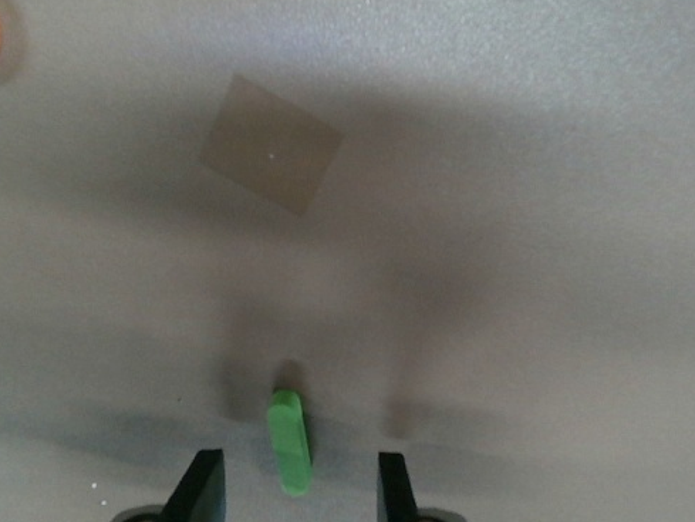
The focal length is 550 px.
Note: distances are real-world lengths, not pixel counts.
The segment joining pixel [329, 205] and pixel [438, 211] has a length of 2.8 cm.
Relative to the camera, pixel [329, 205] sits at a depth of 14.1 cm.
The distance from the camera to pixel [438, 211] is 13.9 cm.
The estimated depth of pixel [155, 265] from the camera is 14.9 cm.
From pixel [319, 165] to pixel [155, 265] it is 5.3 cm.
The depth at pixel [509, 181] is 13.6 cm.
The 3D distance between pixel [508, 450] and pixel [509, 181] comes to 7.9 cm.
